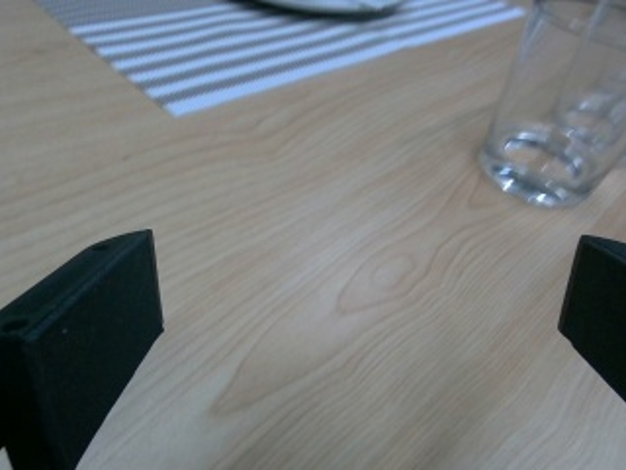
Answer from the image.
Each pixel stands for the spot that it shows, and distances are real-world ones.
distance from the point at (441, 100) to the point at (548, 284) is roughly 16 cm
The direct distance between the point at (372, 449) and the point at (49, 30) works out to 35 cm.
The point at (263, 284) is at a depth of 17 cm.
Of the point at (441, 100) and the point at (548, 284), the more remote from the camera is the point at (441, 100).
